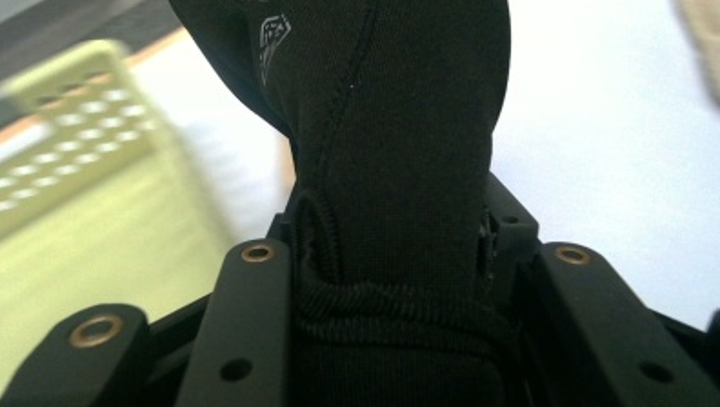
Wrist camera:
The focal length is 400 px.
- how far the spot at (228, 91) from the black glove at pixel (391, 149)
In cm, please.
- 26.0cm
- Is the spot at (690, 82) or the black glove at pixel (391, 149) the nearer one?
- the black glove at pixel (391, 149)
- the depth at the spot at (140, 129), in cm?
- 26.9cm
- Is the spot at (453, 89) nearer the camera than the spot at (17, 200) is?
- yes
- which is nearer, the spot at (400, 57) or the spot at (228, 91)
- the spot at (400, 57)
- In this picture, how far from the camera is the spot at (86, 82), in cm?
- 23.4cm
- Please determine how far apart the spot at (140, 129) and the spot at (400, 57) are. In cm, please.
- 24.4cm
